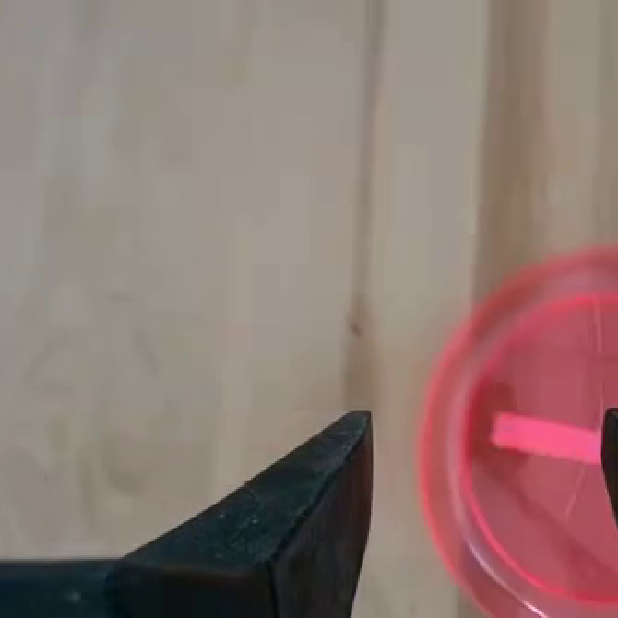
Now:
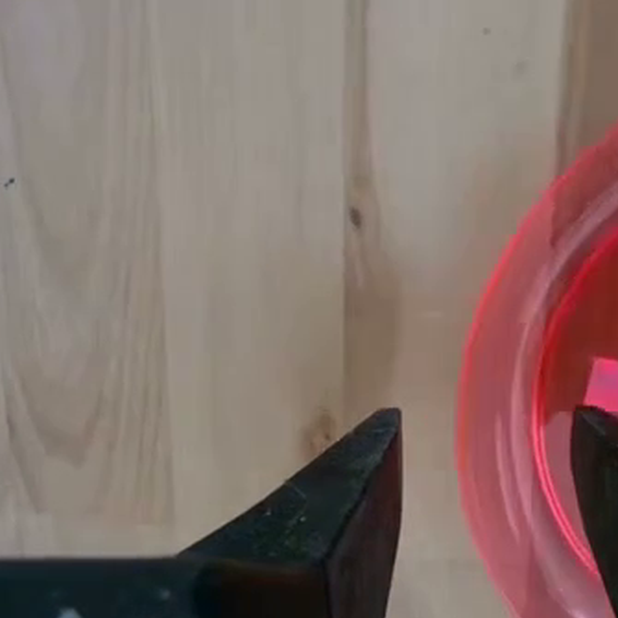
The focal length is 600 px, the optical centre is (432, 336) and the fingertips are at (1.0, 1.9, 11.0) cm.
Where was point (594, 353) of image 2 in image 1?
[498, 410]
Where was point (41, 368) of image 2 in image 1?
[117, 426]
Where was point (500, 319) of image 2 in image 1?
[444, 392]
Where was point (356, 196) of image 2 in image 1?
[357, 316]
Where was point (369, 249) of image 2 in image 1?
[363, 350]
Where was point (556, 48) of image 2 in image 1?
[473, 235]
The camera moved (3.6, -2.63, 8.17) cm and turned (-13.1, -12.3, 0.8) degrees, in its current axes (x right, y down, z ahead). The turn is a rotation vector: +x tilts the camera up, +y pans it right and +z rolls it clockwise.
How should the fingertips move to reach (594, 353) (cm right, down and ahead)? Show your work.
In image 1: (498, 410)
Lens distortion: small
With the camera's turn undone = (498, 410) rotated by (13.1, 12.3, -0.8) degrees = (634, 270)
Shift in y = 270 - 353 = -83 px
Pixels from centre = 270 - 336 = -66 px
Depth = (focal length * move down - pixels from centre * move ahead) / shift = (600 * (-2.63) - (-66) * 8.17) / (-83) = (-1578 - (-539.22)) / (-83) = -1038.78 / (-83) = 12.5 cm
Right of the camera = (x - centre x) * depth / focal length = (594 - 432) * 12.5 / 600 = 3.4 cm
Down from the camera = (y - centre y) * depth / focal length = (353 - 336) * 12.5 / 600 = 0.4 cm
Offset = (right, down, depth) - fingertips = (3.4, 0.4, 12.5) - (1.0, 1.9, 11.0) = (2.4, -1.5, 1.5) cm
Between the fingers? no
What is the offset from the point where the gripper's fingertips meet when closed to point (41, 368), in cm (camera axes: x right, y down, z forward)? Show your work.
In image 1: (117, 426)
Lens distortion: small
With the camera's turn undone = (117, 426) rotated by (13.1, 12.3, -0.8) degrees = (269, 289)
Shift in x = 269 - 41 = 228 px
Pixels from centre = 269 - 432 = -163 px
Depth = (focal length * move right - pixels from centre * move ahead) / shift = (600 * 3.6 - (-163) * 8.17) / 228 = (2160 - (-1331.71)) / 228 = 3491.71 / 228 = 15.3 cm
Right of the camera = (x - centre x) * depth / focal length = (41 - 432) * 15.3 / 600 = -10.0 cm
Down from the camera = (y - centre y) * depth / focal length = (368 - 336) * 15.3 / 600 = 0.8 cm
Offset = (right, down, depth) - fingertips = (-10.0, 0.8, 15.3) - (1.0, 1.9, 11.0) = (-11.0, -1.1, 4.3) cm
Between the fingers? no
